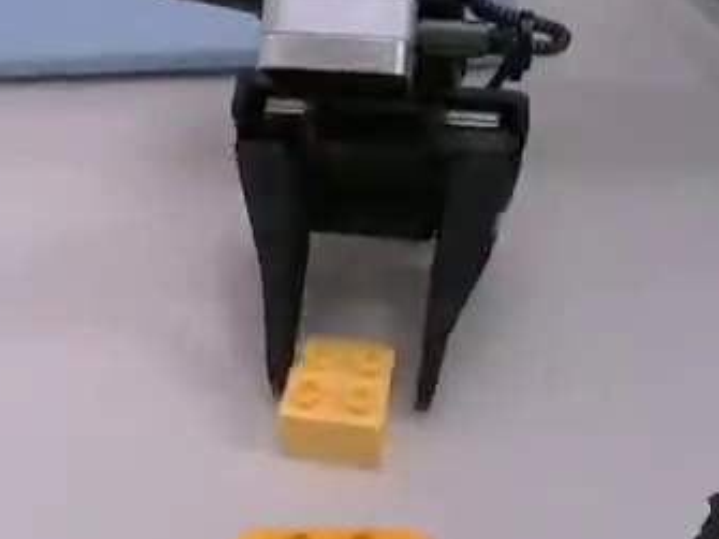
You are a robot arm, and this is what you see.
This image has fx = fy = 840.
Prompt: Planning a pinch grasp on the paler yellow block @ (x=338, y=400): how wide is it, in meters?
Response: It's about 0.03 meters across.

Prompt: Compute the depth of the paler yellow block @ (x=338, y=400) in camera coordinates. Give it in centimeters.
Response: About 26 centimeters from the camera.

